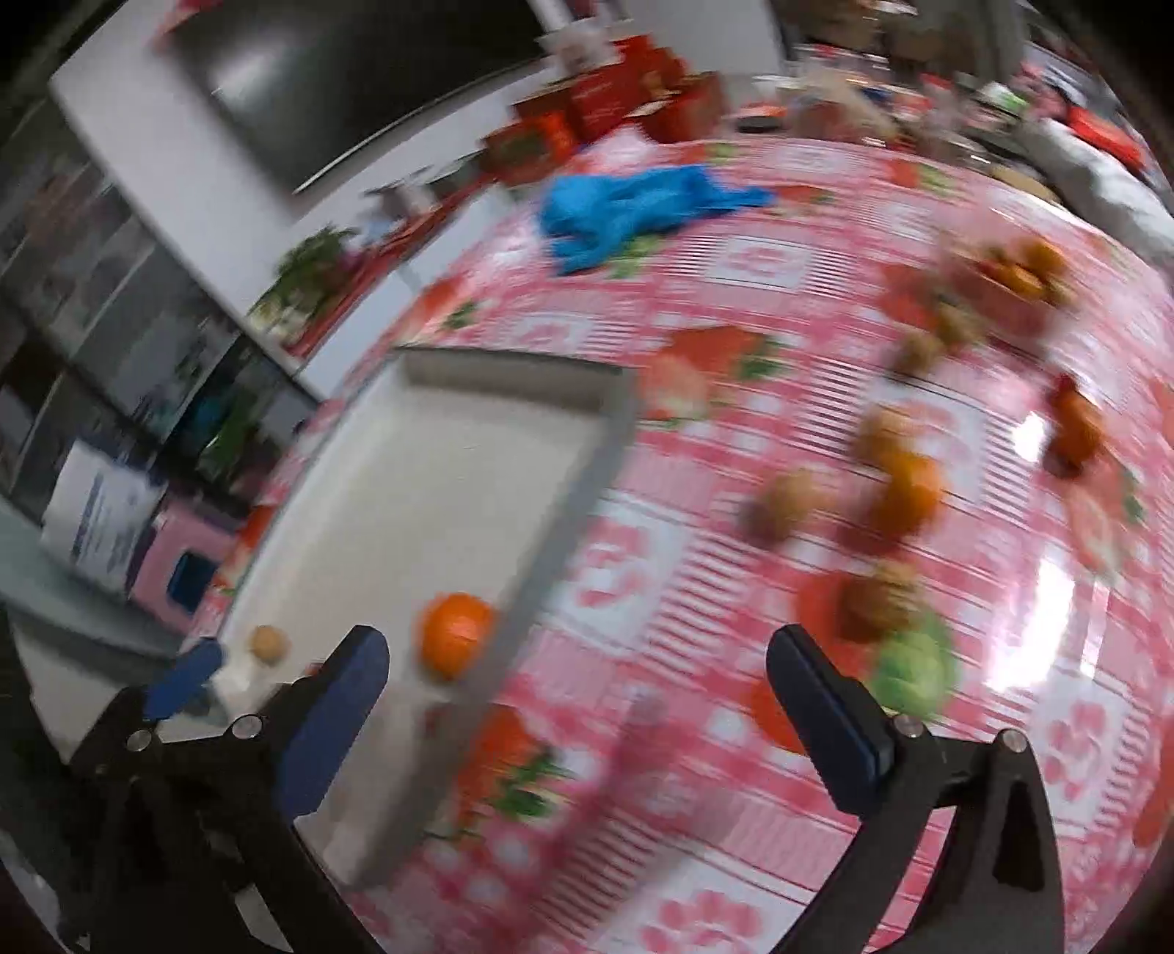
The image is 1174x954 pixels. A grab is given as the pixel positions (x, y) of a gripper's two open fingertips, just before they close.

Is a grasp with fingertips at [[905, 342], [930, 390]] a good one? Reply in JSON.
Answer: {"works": true}

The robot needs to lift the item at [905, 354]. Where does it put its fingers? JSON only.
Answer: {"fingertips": [[903, 332], [925, 402]]}

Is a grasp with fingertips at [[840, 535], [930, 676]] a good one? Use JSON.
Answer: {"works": true}

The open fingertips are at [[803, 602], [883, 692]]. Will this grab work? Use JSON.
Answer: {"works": false, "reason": "misses"}

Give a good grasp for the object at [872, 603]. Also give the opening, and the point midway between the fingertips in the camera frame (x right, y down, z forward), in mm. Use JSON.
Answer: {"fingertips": [[845, 563], [922, 649]], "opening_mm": 50, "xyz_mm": [122, 41, 144]}

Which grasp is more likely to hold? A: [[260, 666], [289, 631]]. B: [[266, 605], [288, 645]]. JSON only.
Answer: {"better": "A", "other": "blocked"}

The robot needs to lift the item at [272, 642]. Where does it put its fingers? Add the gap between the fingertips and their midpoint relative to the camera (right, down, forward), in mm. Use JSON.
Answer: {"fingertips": [[259, 668], [290, 626]], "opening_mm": 46, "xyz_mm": [-209, 101, 251]}

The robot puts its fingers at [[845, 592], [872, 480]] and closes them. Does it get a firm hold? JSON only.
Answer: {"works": false, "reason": "misses"}

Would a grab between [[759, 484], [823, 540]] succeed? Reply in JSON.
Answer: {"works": true}

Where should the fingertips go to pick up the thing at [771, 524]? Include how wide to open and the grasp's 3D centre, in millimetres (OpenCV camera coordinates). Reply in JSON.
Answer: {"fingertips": [[738, 506], [838, 521]], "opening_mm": 46, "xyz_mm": [92, 5, 179]}

